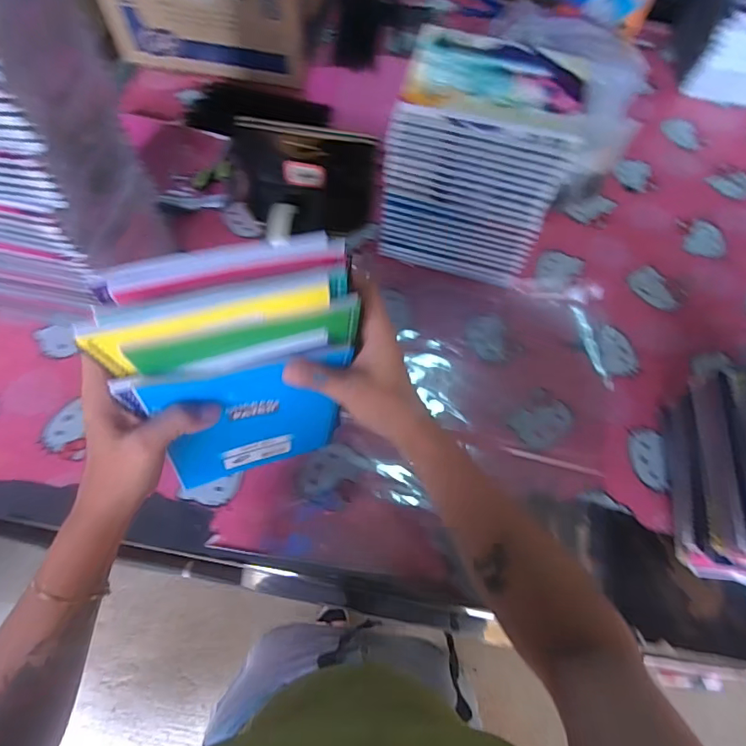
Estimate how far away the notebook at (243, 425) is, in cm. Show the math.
Edge pixels: (110, 393), (353, 355)
True span ~ 20.8 cm
Apparent span = sqrt((353 - 110)**2 + (393 - 355)**2) = 246 px
Focal length ~ 480 px
Distance from the camera = focal length * true span / apparent span = 480 * 20.8 / 246 = 40.6 cm
